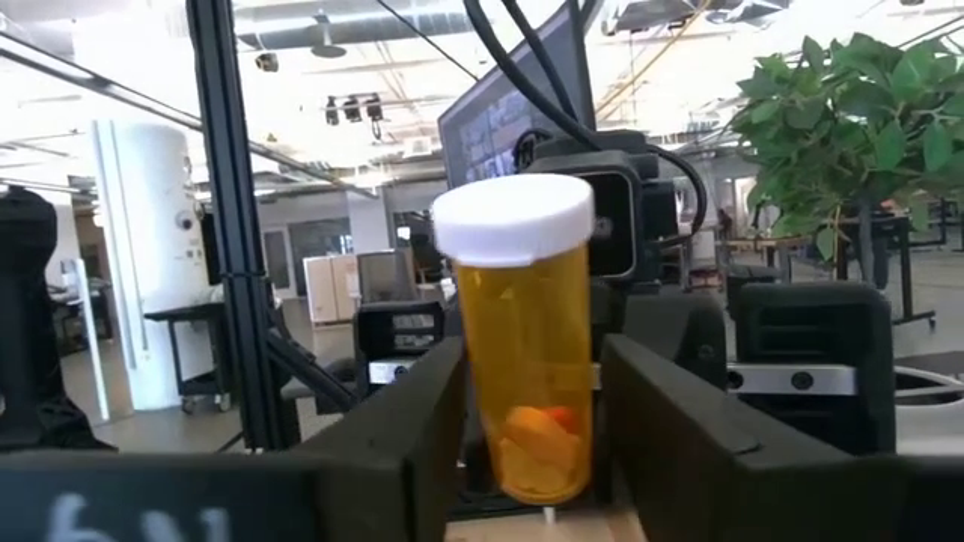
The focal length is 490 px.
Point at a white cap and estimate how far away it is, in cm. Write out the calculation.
Pixel: (509, 220)
Opposite edges: (435, 231), (594, 211)
Apparent span = √((594 − 435)² + (231 − 211)²) = 160 px
Real span ≈ 2.6 cm
Distance from the camera = focal length × real span / apparent span = 490 × 2.6 / 160 = 8.0 cm
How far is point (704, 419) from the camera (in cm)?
6.7
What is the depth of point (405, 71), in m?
4.561
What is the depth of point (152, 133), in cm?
372.1
